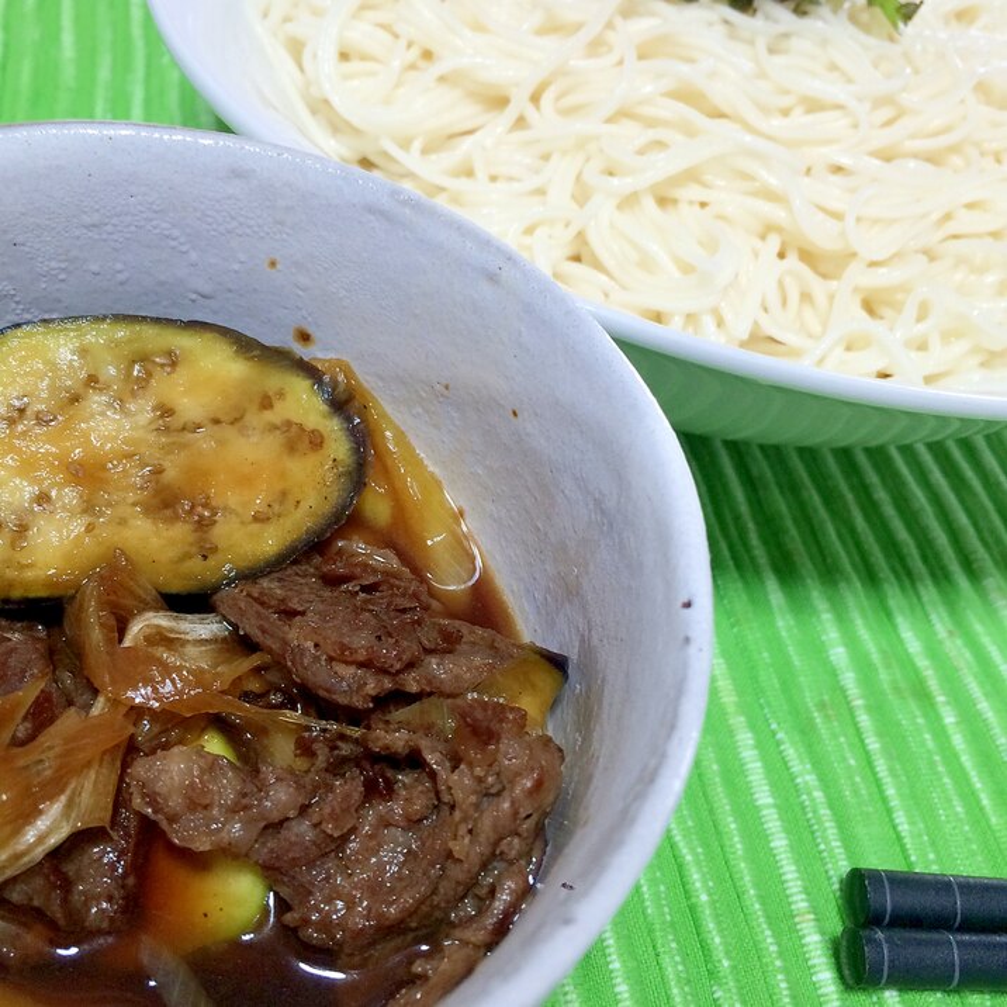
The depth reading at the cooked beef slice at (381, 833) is 22.2 centimetres.
